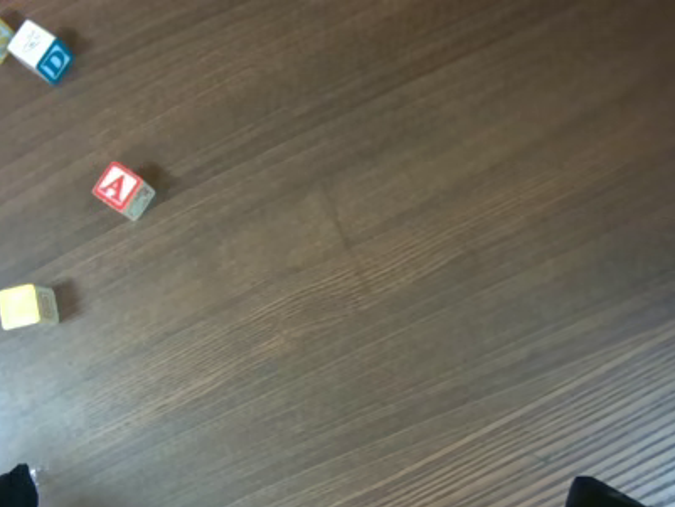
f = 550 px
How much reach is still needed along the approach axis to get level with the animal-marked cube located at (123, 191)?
33.9 cm
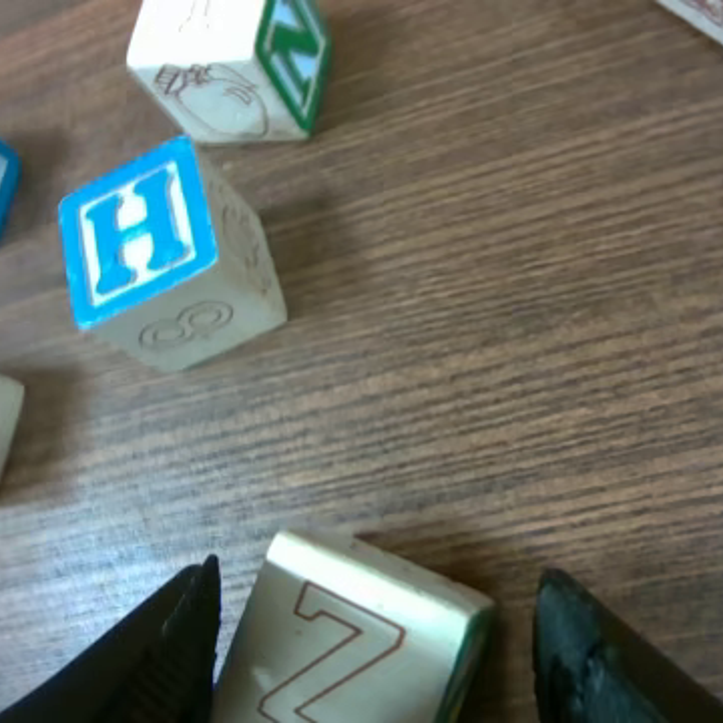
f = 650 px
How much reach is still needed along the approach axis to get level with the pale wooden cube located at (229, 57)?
7.3 cm
